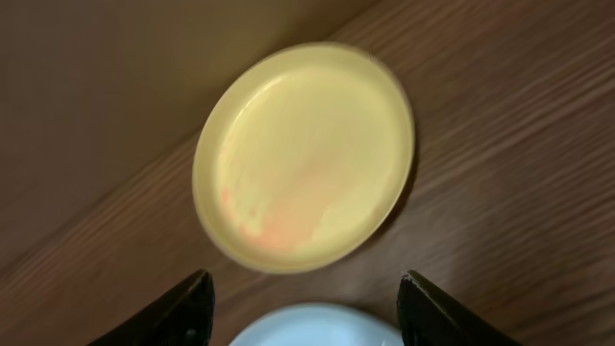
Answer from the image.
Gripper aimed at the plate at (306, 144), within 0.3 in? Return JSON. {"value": false}
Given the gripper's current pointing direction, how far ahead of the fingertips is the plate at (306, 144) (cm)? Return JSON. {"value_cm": 18}
